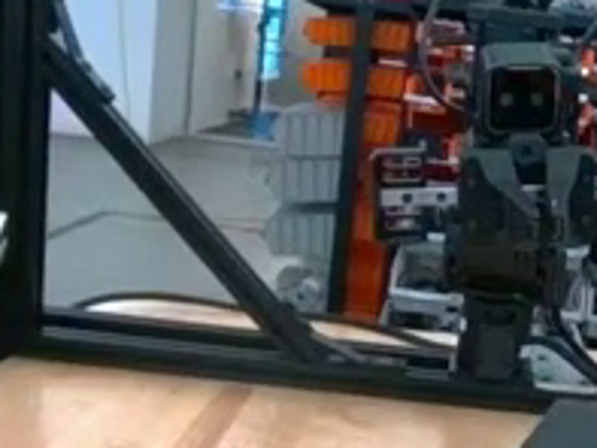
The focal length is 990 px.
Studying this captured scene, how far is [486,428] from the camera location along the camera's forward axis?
680 mm

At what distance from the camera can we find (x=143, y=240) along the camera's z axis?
3.633 meters

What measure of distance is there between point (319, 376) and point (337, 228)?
171.3cm

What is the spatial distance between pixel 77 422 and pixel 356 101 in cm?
182.6

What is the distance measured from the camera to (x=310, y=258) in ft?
8.408

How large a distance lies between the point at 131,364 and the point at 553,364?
0.316m

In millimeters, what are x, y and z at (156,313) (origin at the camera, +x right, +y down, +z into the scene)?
(-110, 73, 841)

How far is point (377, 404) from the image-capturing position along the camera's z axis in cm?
71.7

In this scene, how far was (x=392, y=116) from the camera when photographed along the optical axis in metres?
2.394

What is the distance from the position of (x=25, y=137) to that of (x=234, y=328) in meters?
0.204

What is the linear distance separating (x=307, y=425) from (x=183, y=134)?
167.90 inches

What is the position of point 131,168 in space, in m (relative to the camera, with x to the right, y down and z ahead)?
(-0.111, -0.038, 0.730)

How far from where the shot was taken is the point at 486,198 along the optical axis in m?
0.543

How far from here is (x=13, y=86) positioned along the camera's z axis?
2.369 ft

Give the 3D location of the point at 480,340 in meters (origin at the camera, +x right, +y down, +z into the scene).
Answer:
(0.135, 0.087, 0.719)

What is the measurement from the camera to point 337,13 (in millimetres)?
2467

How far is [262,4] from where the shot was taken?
4.897 m
